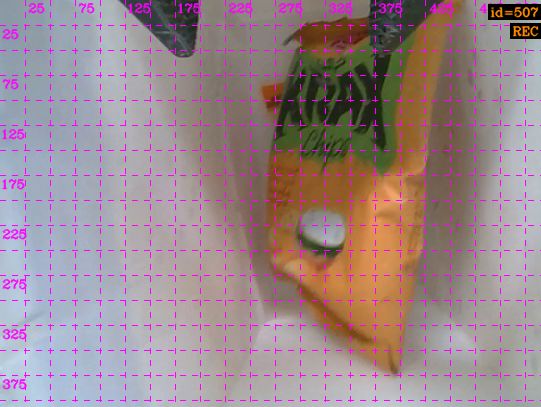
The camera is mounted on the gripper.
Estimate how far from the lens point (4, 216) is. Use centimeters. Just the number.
37.5
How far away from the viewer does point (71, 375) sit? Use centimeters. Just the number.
37.6
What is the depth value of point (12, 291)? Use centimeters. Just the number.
37.8
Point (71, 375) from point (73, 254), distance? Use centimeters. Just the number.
9.6
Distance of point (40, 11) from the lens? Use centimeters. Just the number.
36.2
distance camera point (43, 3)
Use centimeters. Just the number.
36.1
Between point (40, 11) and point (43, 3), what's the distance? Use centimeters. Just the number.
0.7
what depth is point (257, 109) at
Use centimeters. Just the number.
33.6
